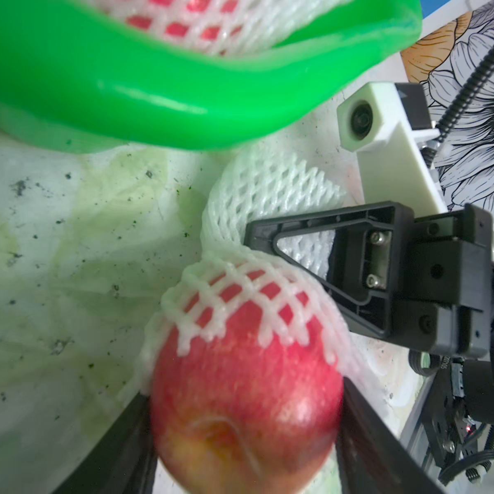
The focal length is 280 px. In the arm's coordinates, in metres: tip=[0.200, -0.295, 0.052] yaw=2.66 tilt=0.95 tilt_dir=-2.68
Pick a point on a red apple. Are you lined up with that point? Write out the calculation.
Red apple: at (246, 404)
Where the gripper would land if it went straight down: (250, 395)
Error right in the image ≈ -0.019 m
Error up in the image ≈ 0.005 m (measured in the arm's xy plane; from this camera angle, the point appears below the landing spot)
Image right, in the arm's axes = (cos(yaw), sin(yaw)) = (cos(2.66), sin(2.66)) = (-0.886, 0.463)
Image up, in the arm's axes = (-sin(yaw), cos(yaw)) = (-0.463, -0.886)
Move = error right * image right + error up * image up = -0.019 * (-0.886, 0.463) + 0.005 * (-0.463, -0.886) = (0.015, -0.013) m
New position = tip + move = (0.200, -0.295) + (0.015, -0.013) = (0.215, -0.308) m
Length of the move = sqrt(0.015^2 + (-0.013)^2) = 0.01985 m
Lined up (within 0.02 m)? 0.01985 < 0.02, so yes
